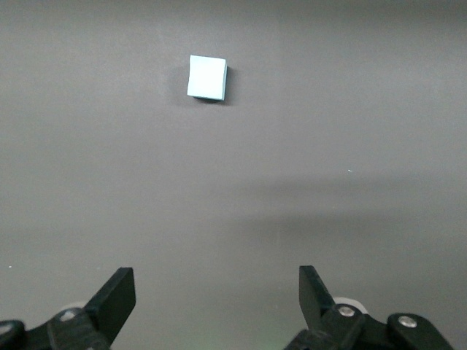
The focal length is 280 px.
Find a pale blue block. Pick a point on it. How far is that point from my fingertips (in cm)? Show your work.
Where the fingertips would meet: at (218, 285), depth ≈ 16.4 cm
Pale blue block: at (208, 71), depth ≈ 45.6 cm
Ahead = object depth - fingertip depth = 45.6 - 16.4 = 29.2 cm
Right of the fingertips ≈ -3.4 cm
Down from the fingertips ≈ -23.6 cm
Total distance = sqrt(ahead^2 + right^2 + down^2) = sqrt(29.2^2 + (-3.4)^2 + (-23.6)^2) = 37.7 cm
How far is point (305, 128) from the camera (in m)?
0.53
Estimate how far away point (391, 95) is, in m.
0.51
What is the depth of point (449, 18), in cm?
48.3
